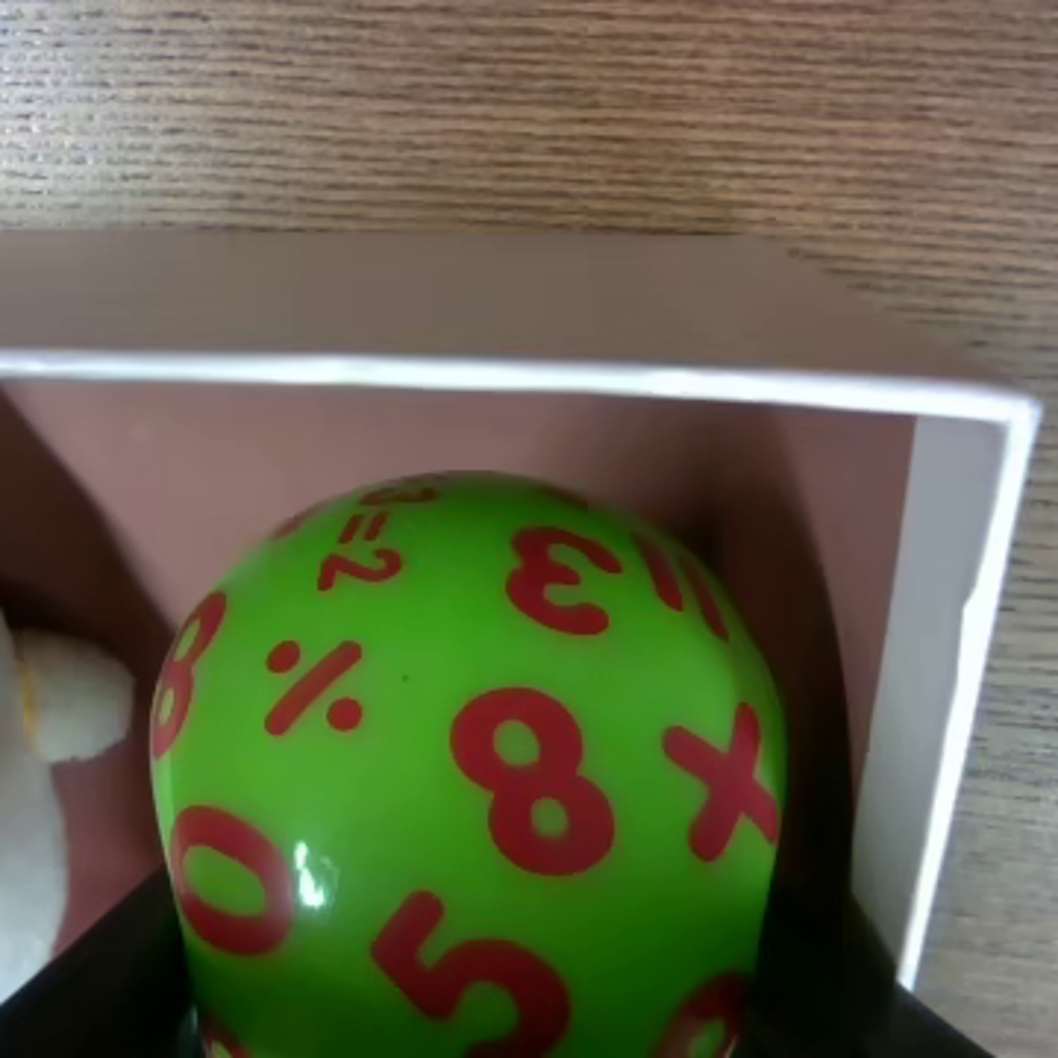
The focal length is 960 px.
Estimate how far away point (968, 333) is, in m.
0.140
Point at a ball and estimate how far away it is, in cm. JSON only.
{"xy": [471, 739], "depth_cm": 6.7}
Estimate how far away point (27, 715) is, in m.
0.153
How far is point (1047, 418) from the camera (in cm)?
14.3
